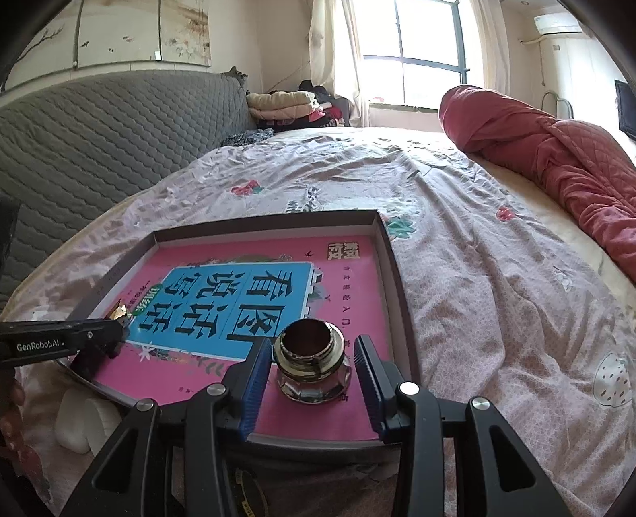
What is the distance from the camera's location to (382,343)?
5.79 inches

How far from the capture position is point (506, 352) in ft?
0.432

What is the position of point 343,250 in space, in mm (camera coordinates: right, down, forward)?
(26, -8, 247)

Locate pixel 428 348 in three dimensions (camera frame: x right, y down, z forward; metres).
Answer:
(0.072, 0.057, 0.141)

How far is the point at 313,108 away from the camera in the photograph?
1602 millimetres

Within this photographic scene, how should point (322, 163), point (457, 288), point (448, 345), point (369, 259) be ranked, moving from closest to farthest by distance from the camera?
1. point (448, 345)
2. point (457, 288)
3. point (369, 259)
4. point (322, 163)

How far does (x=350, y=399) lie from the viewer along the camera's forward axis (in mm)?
117

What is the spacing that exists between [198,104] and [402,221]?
4.262ft

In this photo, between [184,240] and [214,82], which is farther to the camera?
[214,82]

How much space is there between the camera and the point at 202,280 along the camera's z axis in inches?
8.93

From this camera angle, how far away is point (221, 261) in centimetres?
25.7

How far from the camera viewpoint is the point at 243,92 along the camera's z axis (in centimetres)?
143.8

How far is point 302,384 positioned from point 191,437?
7.4 cm

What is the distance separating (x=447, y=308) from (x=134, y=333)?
0.265 m

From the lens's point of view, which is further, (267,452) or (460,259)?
(460,259)

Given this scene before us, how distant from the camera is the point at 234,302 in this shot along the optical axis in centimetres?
19.6

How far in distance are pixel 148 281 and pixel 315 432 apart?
24.8 cm

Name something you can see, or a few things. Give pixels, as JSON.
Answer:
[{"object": "glass bottle", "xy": [313, 367]}]
